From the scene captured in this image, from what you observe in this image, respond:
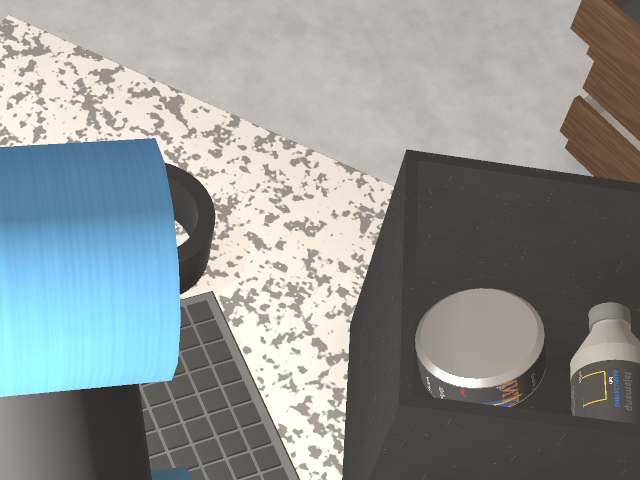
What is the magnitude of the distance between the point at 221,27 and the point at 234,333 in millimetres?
1443

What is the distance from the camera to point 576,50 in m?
2.681

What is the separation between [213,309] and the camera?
119.9cm

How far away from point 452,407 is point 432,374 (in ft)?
0.229

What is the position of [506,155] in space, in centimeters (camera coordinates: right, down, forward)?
(30.2, -13.7, 251.6)

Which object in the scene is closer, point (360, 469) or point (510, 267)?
point (360, 469)

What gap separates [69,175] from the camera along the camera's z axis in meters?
0.591

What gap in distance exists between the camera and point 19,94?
1.311 m

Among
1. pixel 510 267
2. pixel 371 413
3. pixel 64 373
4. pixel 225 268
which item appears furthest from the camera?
pixel 225 268

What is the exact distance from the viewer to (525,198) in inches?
42.31

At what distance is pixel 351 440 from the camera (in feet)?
3.690

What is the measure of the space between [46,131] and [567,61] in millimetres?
1532

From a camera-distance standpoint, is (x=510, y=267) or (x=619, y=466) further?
(x=510, y=267)

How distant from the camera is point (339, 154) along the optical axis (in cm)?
246.1

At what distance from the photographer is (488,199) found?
3.536 ft

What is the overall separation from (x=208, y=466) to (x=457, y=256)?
236 mm

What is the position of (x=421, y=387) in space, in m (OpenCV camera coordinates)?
(0.078, 0.114, 1.200)
